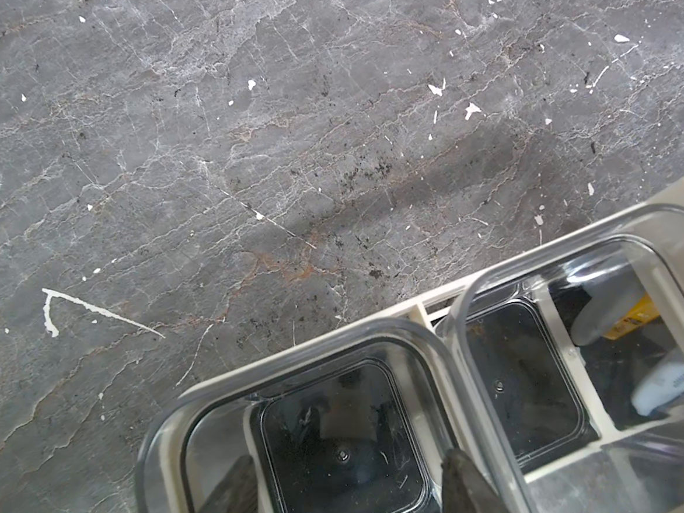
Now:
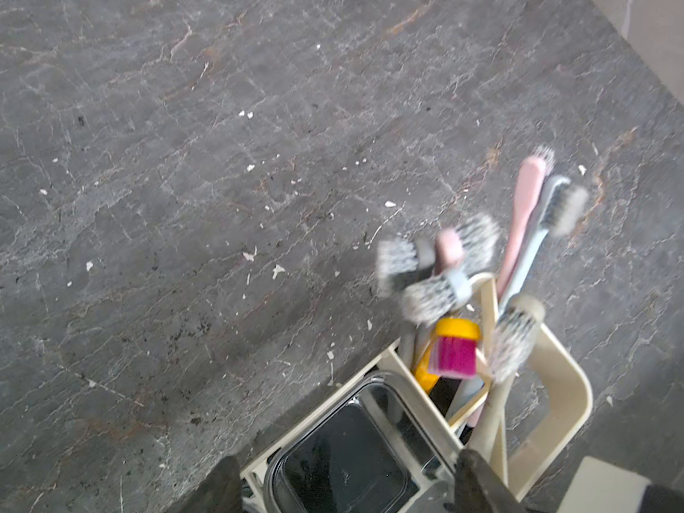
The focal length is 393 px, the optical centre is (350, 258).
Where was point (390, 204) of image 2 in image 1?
[621, 39]
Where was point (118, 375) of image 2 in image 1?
[287, 210]
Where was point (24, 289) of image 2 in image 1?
[183, 103]
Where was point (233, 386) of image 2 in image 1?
[418, 241]
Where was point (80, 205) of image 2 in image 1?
[239, 13]
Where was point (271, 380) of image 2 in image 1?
[464, 239]
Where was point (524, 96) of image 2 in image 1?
out of view
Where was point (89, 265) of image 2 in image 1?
[251, 84]
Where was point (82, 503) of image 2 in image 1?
[253, 342]
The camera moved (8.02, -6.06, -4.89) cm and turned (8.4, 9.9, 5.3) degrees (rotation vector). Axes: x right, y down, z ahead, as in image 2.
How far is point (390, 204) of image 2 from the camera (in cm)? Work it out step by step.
In image 1: (621, 39)
Lens distortion: small, but non-square pixels can throw off triangulation
Estimated depth ≈ 34.1 cm
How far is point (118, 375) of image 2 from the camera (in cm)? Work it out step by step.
In image 1: (287, 210)
Lens distortion: small, but non-square pixels can throw off triangulation
Estimated depth ≈ 25.9 cm
